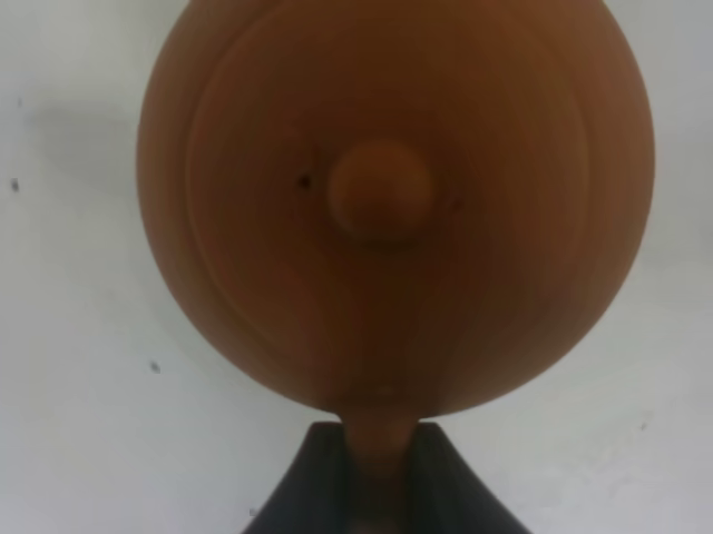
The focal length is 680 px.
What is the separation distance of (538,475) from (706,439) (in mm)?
54

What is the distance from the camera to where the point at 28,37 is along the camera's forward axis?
0.20 m

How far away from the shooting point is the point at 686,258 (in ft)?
0.67

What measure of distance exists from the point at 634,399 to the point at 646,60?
0.341 feet

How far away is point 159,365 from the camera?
0.22 m

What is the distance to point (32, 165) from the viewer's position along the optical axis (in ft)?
0.68

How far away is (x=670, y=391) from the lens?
8.49 inches

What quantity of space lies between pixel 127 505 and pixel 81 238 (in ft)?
0.32

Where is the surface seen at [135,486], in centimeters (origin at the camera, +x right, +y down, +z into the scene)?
(-7.6, 7.7, 23.7)

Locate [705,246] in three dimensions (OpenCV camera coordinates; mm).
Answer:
(103, -6, 201)

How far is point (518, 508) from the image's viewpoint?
0.759 feet

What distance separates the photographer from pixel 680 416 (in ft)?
0.71

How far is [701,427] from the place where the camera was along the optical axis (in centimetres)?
21.8

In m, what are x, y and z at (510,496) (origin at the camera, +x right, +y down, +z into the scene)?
(0.053, 0.078, 0.231)

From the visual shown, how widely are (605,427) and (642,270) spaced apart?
5.4cm

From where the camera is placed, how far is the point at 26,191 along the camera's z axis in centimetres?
21.0

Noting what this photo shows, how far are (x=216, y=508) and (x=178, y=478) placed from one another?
1.7 centimetres

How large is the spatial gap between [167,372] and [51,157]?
76mm
